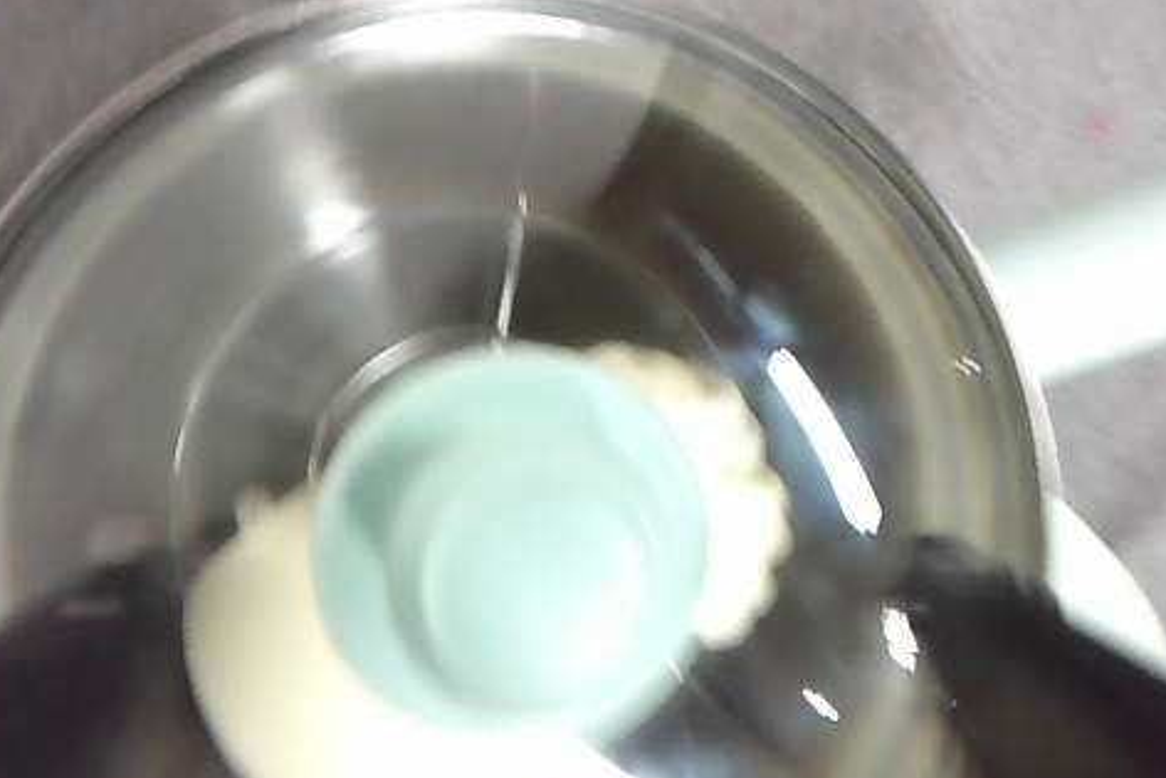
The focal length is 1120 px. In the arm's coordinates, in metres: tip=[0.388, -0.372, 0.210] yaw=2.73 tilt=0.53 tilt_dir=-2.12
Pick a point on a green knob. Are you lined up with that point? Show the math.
Green knob: pixel (510, 564)
Going straight down, the gripper lands at: (548, 574)
Offset right in the image ≈ -0.005 m
Offset up in the image ≈ 0.002 m
Image right, in the arm's axes = (cos(yaw), sin(yaw)) = (cos(2.73), sin(2.73)) = (-0.916, 0.400)
Image up, in the arm's axes = (-sin(yaw), cos(yaw)) = (-0.400, -0.916)
Move = offset right * image right + offset up * image up = -0.005 * (-0.916, 0.400) + 0.002 * (-0.400, -0.916) = (0.004, -0.004) m
New position = tip + move = (0.388, -0.372) + (0.004, -0.004) = (0.392, -0.376) m
Distance to move = sqrt(0.004^2 + (-0.004)^2) = 0.006 m
Lined up (within 0.02 m)? 0.006 < 0.02, so yes
